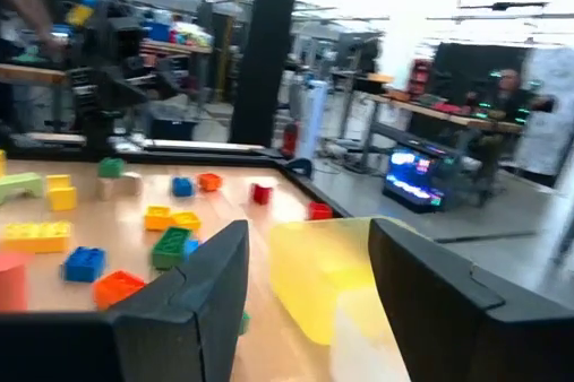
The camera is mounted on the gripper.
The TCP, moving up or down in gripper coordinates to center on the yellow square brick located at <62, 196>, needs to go 12.5 centimetres down.
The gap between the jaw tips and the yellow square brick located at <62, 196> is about 44.1 centimetres.
